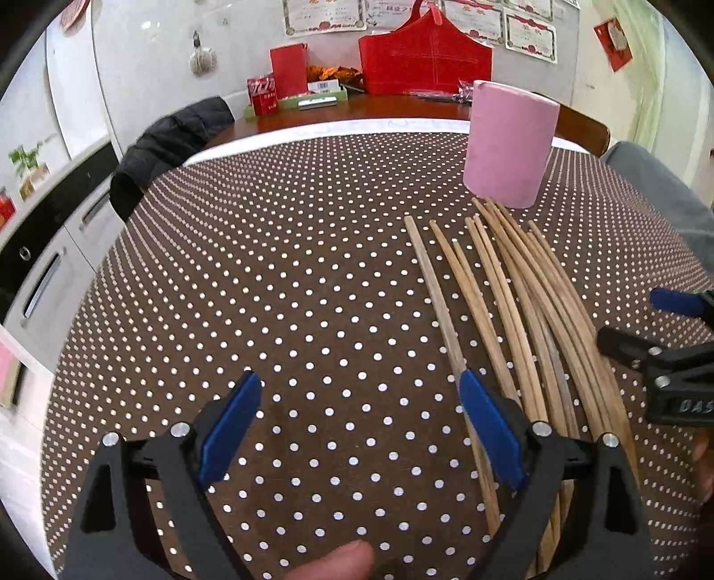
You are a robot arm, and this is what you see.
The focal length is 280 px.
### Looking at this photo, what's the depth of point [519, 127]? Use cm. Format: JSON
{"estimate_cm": 16.0}

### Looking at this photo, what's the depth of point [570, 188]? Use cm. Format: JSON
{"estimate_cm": 25.4}

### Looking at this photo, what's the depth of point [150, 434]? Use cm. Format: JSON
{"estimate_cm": 10.7}

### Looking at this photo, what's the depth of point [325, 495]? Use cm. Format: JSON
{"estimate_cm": 9.5}

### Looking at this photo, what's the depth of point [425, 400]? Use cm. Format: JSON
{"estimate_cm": 12.1}

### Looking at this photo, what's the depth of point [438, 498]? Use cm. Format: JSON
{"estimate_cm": 9.0}

